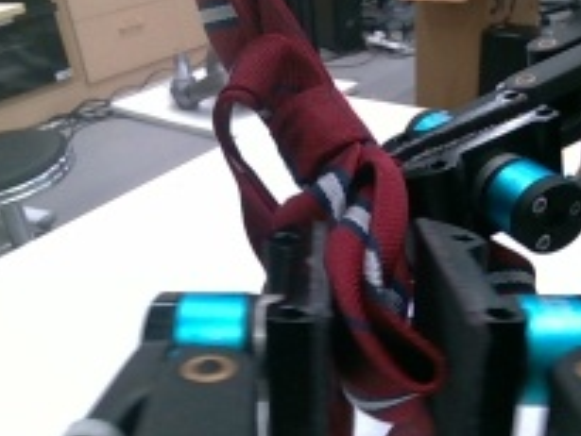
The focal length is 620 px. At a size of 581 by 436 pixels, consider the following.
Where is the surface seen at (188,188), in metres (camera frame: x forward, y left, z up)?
(0.542, 0.088, 0.025)

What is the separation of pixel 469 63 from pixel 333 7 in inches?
47.37

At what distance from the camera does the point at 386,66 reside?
3.081m

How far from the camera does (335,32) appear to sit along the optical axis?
3.272 metres

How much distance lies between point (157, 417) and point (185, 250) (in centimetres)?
39.5

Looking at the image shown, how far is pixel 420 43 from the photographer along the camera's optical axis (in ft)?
7.641

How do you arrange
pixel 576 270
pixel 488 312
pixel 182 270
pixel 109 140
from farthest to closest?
pixel 109 140 > pixel 182 270 > pixel 576 270 > pixel 488 312

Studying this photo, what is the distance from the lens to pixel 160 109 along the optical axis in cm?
274.4

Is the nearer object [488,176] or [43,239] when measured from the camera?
[488,176]

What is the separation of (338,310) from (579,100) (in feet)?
0.325

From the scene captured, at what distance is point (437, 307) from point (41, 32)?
2.988m

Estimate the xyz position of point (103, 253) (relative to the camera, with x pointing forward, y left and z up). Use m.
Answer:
(0.462, 0.139, -0.027)

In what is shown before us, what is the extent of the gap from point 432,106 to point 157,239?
2.108 meters

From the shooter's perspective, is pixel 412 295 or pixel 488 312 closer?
pixel 488 312

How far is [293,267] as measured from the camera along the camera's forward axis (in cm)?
9.4

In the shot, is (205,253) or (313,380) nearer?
(313,380)

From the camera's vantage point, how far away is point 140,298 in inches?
15.93

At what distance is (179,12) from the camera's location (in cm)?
321.1

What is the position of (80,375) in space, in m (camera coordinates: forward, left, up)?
(0.344, 0.117, -0.088)

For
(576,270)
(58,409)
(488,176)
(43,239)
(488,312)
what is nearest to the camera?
(488,312)

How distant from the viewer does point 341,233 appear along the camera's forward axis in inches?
3.95

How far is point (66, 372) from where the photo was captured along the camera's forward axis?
1.143 feet

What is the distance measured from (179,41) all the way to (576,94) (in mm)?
3293
